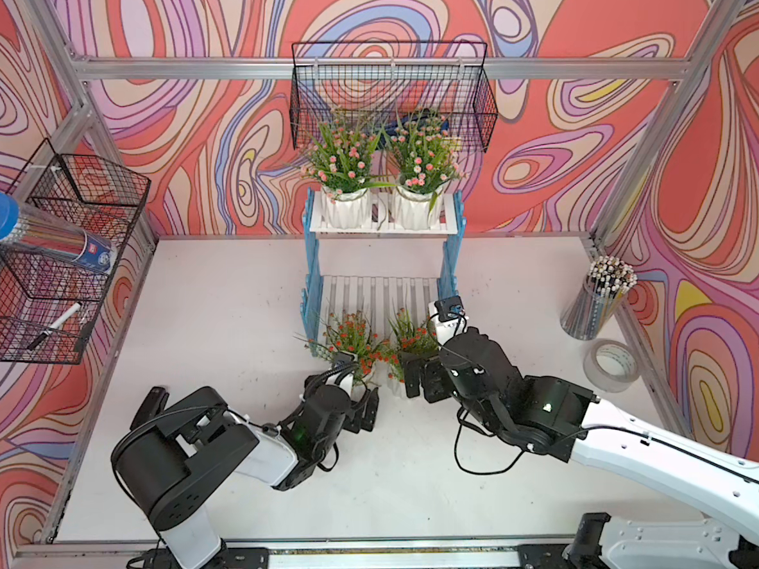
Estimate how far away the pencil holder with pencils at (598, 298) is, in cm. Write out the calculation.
Real size ~ 18.6 cm
Edges: (574, 333), (622, 262)
Size in pixels = sqrt((622 - 574)**2 + (333 - 262)**2) = 86 px
Focal length ~ 470 px
Distance = focal length * real size / size in pixels = 470 * 18.6 / 86 = 101.7 cm
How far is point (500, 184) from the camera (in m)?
1.153
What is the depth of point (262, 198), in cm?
116.8
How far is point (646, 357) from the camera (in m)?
1.055
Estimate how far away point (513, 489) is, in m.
0.836
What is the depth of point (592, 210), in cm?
121.6
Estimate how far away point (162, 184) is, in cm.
113.5
